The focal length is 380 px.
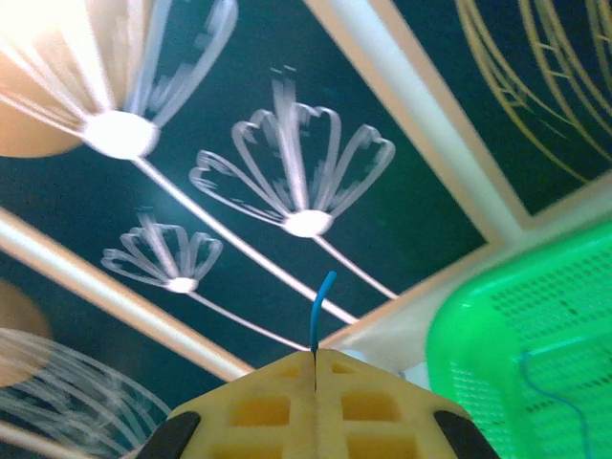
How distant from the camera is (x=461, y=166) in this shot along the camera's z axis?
0.317m

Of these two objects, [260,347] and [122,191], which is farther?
[260,347]

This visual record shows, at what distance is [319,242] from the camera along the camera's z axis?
360 mm

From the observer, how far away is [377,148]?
307 mm

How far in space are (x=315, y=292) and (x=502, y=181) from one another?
205 millimetres

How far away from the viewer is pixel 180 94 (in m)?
0.280

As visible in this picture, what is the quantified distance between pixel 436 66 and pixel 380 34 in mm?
48

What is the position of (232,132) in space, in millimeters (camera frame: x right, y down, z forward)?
(-57, -80, 297)

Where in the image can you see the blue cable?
(321, 296)

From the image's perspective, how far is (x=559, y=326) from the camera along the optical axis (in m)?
0.353

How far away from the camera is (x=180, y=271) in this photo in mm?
377

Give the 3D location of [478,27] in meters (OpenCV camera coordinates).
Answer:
(0.119, -0.142, 0.257)

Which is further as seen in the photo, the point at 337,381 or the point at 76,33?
the point at 76,33

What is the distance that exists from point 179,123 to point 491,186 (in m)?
0.266

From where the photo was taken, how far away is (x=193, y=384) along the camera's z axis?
19.07 inches

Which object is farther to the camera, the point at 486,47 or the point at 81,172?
the point at 81,172

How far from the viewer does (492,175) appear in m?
0.322

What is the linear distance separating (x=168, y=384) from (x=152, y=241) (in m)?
0.230
